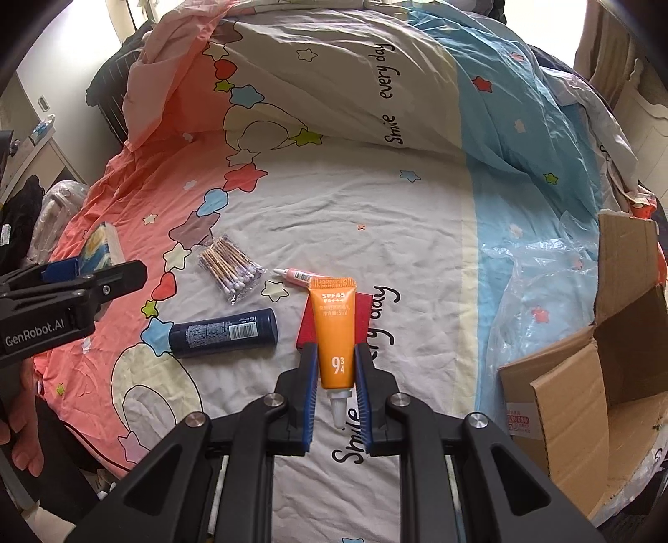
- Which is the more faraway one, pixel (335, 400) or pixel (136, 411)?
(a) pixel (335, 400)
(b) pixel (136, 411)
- b
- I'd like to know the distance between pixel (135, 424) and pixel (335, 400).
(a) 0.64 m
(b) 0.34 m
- b
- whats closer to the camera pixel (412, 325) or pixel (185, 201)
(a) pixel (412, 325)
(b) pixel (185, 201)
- a
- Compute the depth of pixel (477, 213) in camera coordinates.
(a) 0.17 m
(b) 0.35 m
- b
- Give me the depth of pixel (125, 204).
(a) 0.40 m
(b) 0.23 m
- a
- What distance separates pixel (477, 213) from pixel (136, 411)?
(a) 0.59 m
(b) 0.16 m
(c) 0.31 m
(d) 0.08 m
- a
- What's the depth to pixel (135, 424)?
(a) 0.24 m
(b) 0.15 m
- a
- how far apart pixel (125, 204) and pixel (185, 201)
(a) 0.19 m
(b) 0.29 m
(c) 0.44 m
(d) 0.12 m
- a
